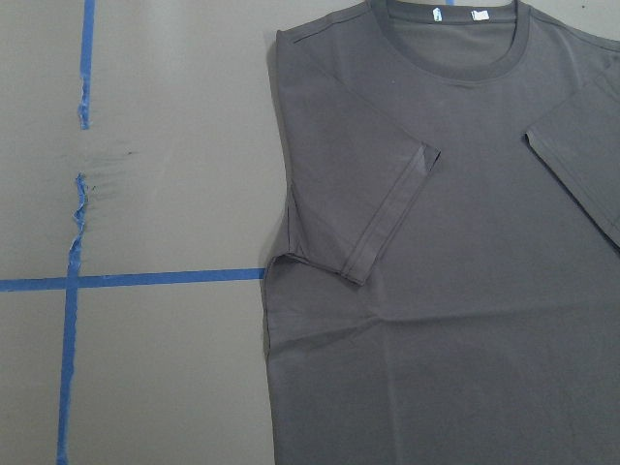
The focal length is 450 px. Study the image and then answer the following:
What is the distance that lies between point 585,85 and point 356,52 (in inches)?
11.02

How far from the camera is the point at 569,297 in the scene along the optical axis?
452 millimetres

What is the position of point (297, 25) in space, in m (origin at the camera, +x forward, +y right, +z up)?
(0.490, -0.014, 0.228)

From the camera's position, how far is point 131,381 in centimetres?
37.2

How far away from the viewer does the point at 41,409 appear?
1.168ft

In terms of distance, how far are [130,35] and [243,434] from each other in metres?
0.40

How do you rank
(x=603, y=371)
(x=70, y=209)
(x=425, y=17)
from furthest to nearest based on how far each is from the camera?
(x=425, y=17), (x=603, y=371), (x=70, y=209)

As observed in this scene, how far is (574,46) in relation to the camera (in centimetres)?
54.6

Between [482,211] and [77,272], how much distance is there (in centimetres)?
38.9

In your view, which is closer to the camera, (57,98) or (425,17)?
(57,98)

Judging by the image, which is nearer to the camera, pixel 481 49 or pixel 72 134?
pixel 72 134

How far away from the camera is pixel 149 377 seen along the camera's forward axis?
375 millimetres

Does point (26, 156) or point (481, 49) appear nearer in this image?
point (26, 156)

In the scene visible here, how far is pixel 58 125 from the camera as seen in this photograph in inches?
16.45

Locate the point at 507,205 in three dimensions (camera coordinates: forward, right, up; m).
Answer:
(0.470, 0.205, 0.031)

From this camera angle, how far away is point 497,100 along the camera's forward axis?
1.659 ft

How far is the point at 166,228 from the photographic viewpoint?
1.344 feet

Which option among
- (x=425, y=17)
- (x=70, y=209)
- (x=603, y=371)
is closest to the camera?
(x=70, y=209)

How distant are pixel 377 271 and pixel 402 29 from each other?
284 millimetres

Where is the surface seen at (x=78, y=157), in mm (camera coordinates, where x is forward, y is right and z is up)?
(414, -213, 71)

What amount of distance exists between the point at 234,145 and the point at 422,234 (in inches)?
8.06

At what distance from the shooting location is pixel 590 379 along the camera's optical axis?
433 millimetres

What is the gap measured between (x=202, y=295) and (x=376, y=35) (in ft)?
1.12
